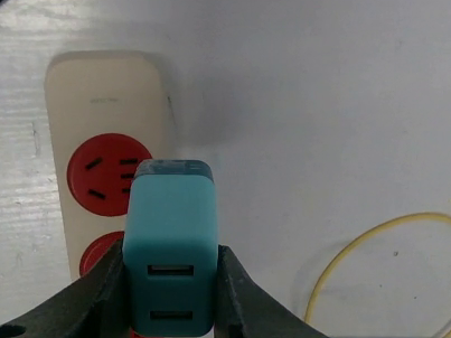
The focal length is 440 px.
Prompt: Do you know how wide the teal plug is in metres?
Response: approx. 0.025 meters

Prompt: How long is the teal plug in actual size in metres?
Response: approx. 0.056 meters

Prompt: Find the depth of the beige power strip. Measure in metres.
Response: approx. 0.177 meters

